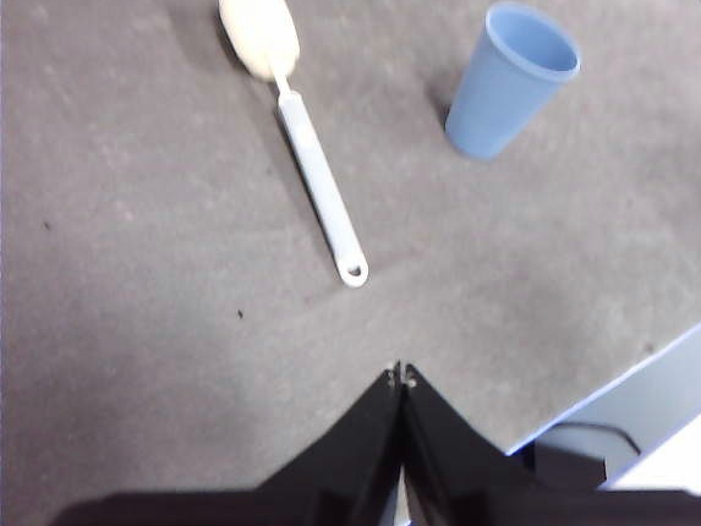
- How wide does the cup measure? Roughly is fine.
- 3 in.
- Depth reading at the cup? Roughly is fine.
- 17 in.
